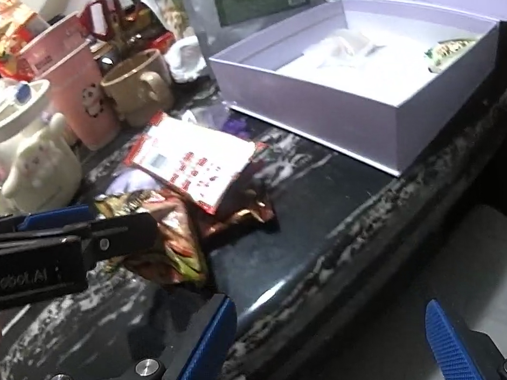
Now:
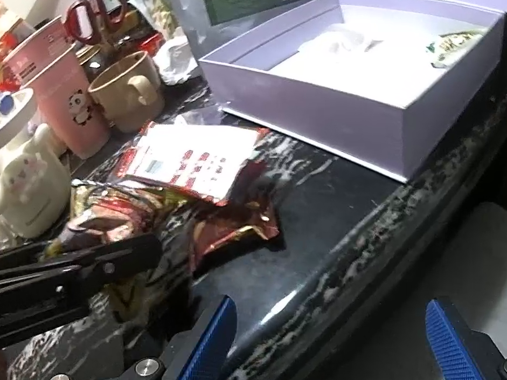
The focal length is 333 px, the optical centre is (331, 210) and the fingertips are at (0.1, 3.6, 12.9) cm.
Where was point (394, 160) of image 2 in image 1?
[388, 155]
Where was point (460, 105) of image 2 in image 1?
[453, 107]
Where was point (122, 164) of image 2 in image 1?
[130, 155]
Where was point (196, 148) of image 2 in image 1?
[196, 151]
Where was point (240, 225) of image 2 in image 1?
[238, 209]
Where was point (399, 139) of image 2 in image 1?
[393, 135]
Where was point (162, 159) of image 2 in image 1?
[166, 155]
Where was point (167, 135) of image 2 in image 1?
[178, 128]
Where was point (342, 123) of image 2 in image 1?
[341, 120]
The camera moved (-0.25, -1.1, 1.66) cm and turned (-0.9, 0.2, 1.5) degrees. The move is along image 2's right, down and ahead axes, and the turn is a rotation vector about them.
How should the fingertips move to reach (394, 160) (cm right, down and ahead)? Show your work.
Same point in image 1: (388, 155)
Lens distortion: small
With the camera's turn undone = (388, 155) rotated by (0.9, -0.2, -1.5) degrees = (385, 148)
Shift in y = 148 - 160 = -12 px
Pixels from centre = 148 - 210 = -62 px
Depth = (focal length · move down - pixels from centre · move ahead) / shift = (333 · (-1.1) - (-62) · 1.66) / (-12) = (-366.3 - (-102.92)) / (-12) = -263.38 / (-12) = 21.9 cm
Right of the camera = (x - centre x) · depth / focal length = (394 - 331) · 21.9 / 333 = 4.1 cm
Down from the camera = (y - centre y) · depth / focal length = (160 - 210) · 21.9 / 333 = -3.3 cm
Offset = (right, down, depth) - fingertips = (4.1, -3.3, 21.9) - (0.1, 3.6, 12.9) = (4.0, -6.9, 9.0) cm
If I closed now, would that point be between the fingertips? no
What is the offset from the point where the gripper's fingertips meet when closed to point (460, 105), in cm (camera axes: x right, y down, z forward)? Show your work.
Same point in image 1: (453, 107)
Lens distortion: noticeable, but triangulation still works here
With the camera's turn undone = (453, 107) rotated by (0.9, -0.2, -1.5) degrees = (449, 98)
Shift in x = 449 - 460 = -11 px
Pixels from centre = 449 - 331 = 118 px
Depth = (focal length · move right - pixels from centre · move ahead) / shift = (333 · (-0.25) - 118 · 1.66) / (-11) = (-83.25 - 195.88) / (-11) = -279.13 / (-11) = 25.4 cm
Right of the camera ≈ 10.8 cm
Down from the camera ≈ -8.8 cm
Offset = (right, down, depth) - fingertips = (10.8, -8.8, 25.4) - (0.1, 3.6, 12.9) = (10.7, -12.4, 12.5) cm
If I closed now, would that point be between the fingertips? no
